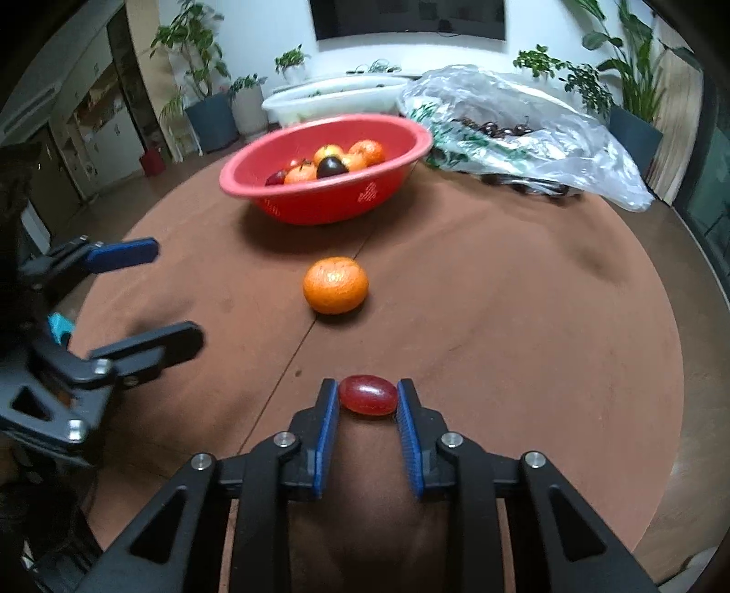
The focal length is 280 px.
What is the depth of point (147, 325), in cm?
18.3
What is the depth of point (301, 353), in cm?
15.4
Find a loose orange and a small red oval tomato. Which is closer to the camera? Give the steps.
Loose orange: at (336, 285), depth: about 14.4 cm
Small red oval tomato: at (367, 395), depth: about 11.9 cm
Depths: 11.9 < 14.4
Closer to the camera: small red oval tomato
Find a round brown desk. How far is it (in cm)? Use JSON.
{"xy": [502, 319], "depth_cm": 15.2}
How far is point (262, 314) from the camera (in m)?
0.175
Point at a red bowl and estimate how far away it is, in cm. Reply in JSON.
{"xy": [320, 201], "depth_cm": 17.8}
